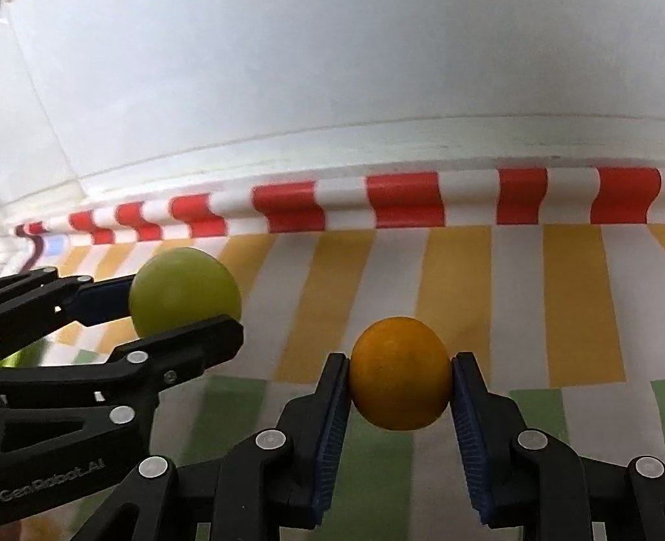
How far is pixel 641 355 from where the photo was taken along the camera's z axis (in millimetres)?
141

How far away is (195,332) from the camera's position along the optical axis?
135 mm

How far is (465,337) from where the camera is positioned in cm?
17.9

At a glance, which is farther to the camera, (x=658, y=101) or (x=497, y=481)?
(x=658, y=101)

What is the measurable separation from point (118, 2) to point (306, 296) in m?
0.231

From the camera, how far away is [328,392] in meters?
0.100

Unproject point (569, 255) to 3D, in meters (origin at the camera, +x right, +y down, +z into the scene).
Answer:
(0.130, -0.007, 0.194)

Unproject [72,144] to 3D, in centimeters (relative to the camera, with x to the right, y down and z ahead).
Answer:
(-23.5, -10.5, 28.8)

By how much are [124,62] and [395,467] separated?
29.0 centimetres

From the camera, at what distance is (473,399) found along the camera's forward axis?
8.9 cm

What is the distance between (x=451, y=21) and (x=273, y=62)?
103 mm

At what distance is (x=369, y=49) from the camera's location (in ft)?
0.632

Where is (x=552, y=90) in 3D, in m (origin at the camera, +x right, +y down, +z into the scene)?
(0.118, -0.100, 0.181)

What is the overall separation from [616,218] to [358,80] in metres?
0.176

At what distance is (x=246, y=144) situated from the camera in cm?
25.4

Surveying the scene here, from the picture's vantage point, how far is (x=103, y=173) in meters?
0.305

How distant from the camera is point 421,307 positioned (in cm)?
19.8

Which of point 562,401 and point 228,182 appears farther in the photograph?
point 228,182

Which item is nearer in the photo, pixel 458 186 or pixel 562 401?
pixel 562 401

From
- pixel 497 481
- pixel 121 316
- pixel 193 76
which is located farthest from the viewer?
pixel 193 76

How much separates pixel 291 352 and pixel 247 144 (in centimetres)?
14.0

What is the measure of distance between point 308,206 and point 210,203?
0.227 ft

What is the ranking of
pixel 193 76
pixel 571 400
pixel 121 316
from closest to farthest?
pixel 571 400 < pixel 121 316 < pixel 193 76
